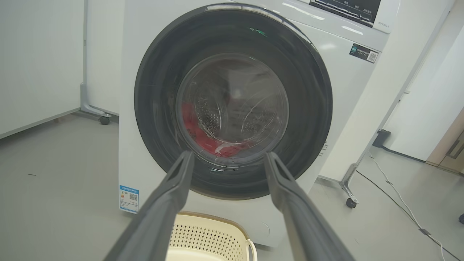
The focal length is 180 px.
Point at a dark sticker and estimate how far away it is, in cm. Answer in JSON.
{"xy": [363, 53], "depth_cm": 36.4}
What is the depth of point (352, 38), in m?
0.35
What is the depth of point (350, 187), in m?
1.24
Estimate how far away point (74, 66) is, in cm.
89.0
